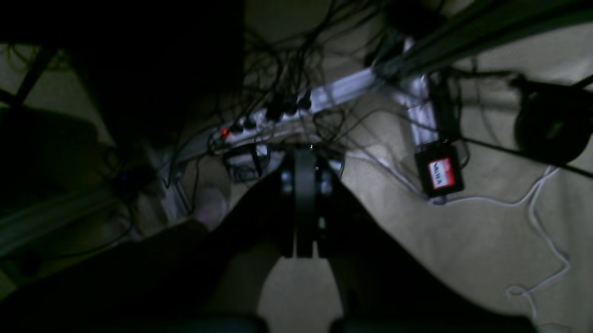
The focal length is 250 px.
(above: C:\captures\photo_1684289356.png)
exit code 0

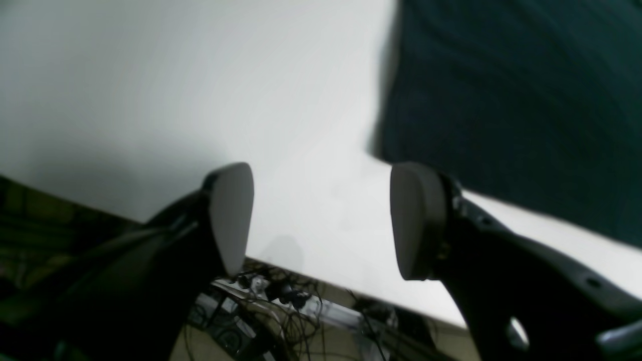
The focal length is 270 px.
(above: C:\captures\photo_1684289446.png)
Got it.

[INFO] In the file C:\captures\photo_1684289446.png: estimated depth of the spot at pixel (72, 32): 215 millimeters
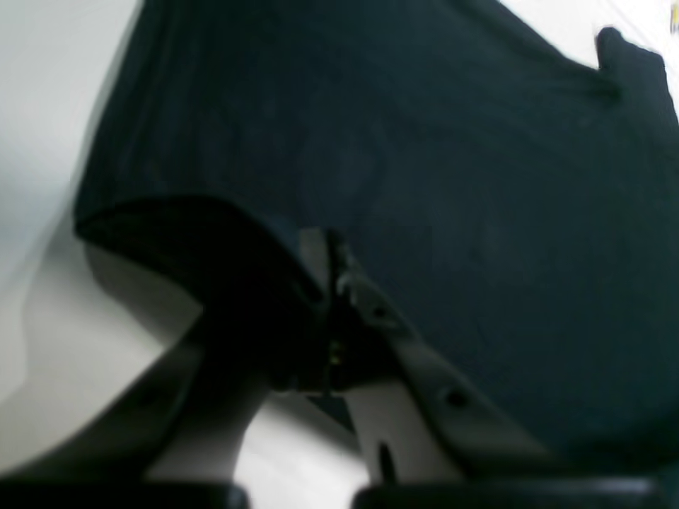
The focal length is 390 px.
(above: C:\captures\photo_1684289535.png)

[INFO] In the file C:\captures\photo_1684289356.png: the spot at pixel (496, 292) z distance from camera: 381 millimeters
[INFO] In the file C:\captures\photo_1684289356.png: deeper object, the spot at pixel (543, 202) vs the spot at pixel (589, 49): the spot at pixel (543, 202)
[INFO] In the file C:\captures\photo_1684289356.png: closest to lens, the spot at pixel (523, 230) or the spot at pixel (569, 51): the spot at pixel (569, 51)
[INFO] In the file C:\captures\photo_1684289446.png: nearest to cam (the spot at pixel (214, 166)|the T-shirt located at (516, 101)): the spot at pixel (214, 166)
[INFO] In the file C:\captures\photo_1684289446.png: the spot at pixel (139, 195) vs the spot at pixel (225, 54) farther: the spot at pixel (225, 54)
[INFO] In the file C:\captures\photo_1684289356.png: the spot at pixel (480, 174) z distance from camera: 347 millimeters
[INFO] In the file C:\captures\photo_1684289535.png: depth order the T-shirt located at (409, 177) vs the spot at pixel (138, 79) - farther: the T-shirt located at (409, 177)
